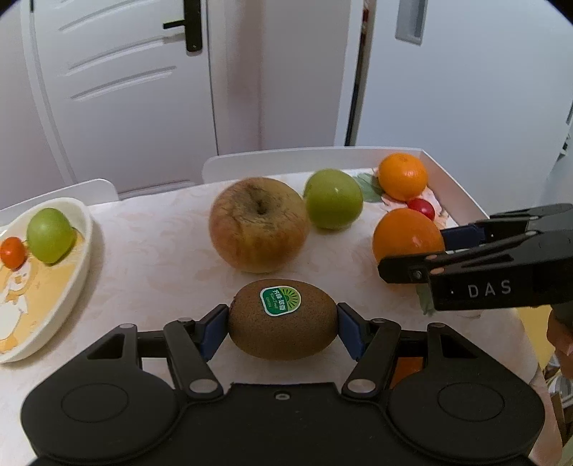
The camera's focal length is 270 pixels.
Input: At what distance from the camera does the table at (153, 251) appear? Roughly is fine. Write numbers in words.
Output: Nine inches
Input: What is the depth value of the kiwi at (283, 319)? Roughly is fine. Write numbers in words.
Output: Five inches
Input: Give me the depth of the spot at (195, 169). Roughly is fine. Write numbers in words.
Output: Forty-six inches
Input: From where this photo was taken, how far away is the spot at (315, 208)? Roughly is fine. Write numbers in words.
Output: Nine inches
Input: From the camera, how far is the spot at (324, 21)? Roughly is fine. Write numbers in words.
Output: Eleven inches
